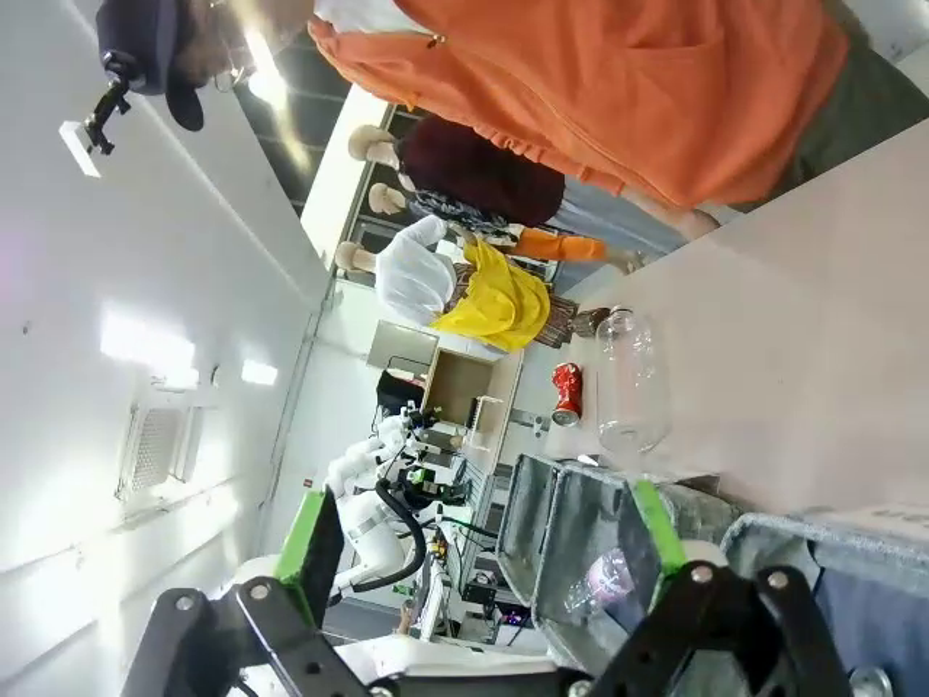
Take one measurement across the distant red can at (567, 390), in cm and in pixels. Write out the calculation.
True size ~ 12.2 cm
Opposite edges: (567, 363), (567, 424)
Size in pixels = 424 - 363 = 61 px
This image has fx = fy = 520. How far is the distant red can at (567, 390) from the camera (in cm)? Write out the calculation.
Distance = focal length * true size / size in pixels = 520 * 12.2 / 61 = 104.0 cm
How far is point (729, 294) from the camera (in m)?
0.558
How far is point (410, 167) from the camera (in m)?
1.944
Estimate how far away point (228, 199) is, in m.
2.939
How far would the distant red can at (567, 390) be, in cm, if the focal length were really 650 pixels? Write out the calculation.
Distance = focal length * true size / size in pixels = 650 * 12.2 / 61 = 130.0 cm
